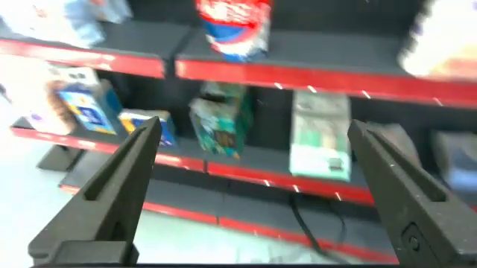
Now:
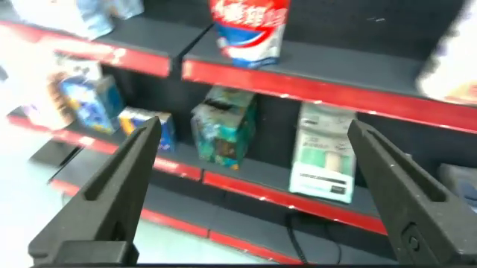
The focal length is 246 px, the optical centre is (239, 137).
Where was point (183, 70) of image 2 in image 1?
[176, 69]
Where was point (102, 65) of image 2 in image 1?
[97, 70]
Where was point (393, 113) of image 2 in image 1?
[379, 93]
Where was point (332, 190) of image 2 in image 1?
[330, 168]
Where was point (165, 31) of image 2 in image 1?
[155, 32]
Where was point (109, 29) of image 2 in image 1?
[103, 38]
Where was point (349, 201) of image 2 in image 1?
[347, 178]
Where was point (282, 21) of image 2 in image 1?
[266, 16]
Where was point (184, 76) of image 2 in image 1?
[178, 75]
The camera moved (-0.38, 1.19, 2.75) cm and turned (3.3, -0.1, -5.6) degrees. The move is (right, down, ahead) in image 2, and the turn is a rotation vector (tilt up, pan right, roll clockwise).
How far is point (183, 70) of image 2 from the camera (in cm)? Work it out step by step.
Match in image 1: (176, 69)
Lens distortion: small
With the camera's turn undone = (176, 69) rotated by (-3.3, 0.1, 5.6) degrees = (184, 78)
Parallax in y = 78 - 70 = 8 px, too small to triangulate
Depth by eye ~ 50.5 cm
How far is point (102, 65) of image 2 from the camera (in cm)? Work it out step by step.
Match in image 1: (97, 70)
Lens distortion: small
With the camera's turn undone = (97, 70) rotated by (-3.3, 0.1, 5.6) degrees = (106, 72)
Parallax in y = 72 - 65 = 7 px, too small to triangulate
Depth by eye ~ 82.2 cm
